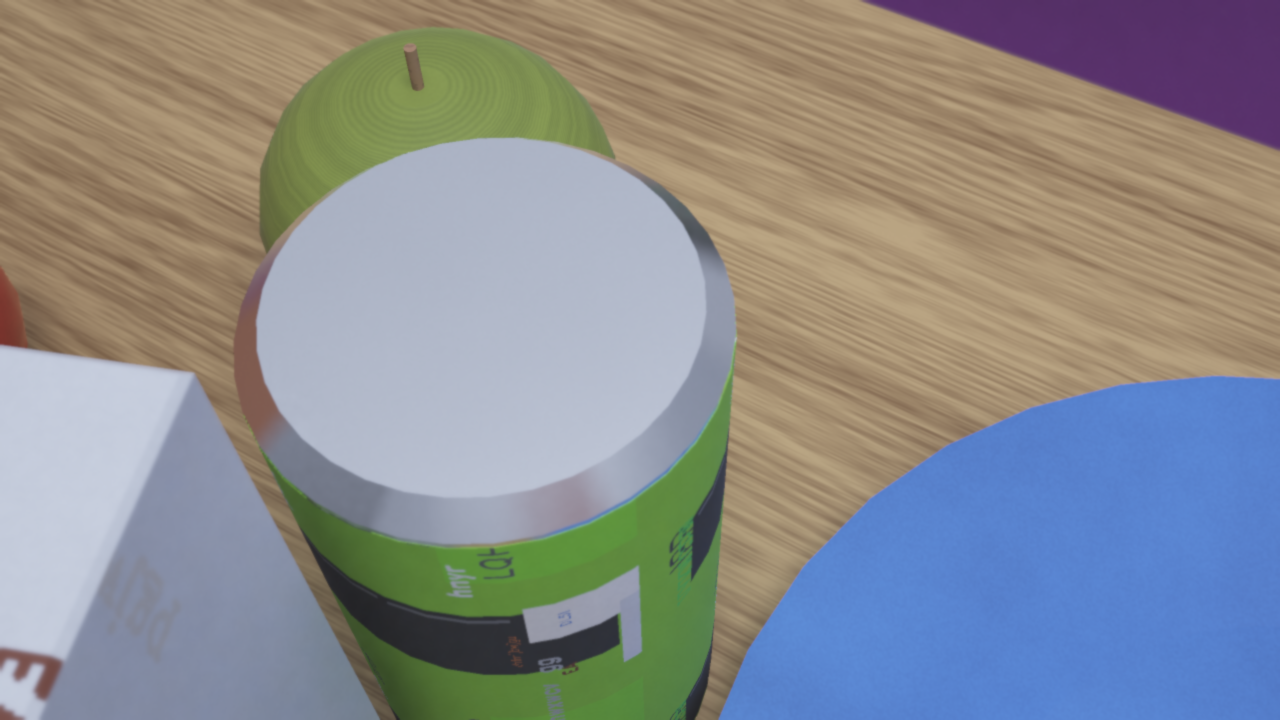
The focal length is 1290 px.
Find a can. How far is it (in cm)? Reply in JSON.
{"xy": [503, 427], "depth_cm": 15.6}
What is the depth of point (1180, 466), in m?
0.274
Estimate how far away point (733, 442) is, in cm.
29.6
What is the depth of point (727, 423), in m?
0.177
